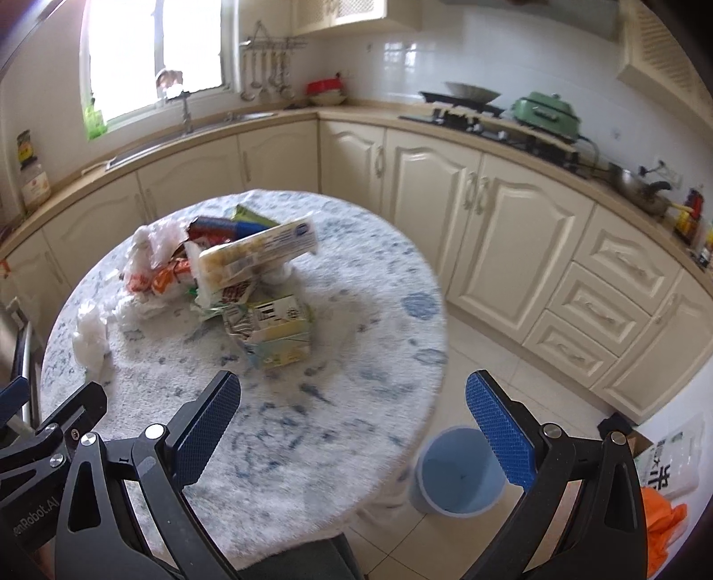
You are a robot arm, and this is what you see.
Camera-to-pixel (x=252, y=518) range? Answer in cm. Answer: ~12.6 centimetres
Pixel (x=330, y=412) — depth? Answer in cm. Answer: ~19.1 centimetres
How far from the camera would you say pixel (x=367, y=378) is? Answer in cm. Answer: ~21.3 centimetres
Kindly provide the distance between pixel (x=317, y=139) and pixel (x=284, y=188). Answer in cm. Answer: ~29.6 centimetres
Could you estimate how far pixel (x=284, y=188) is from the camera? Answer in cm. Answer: ~119.9 centimetres
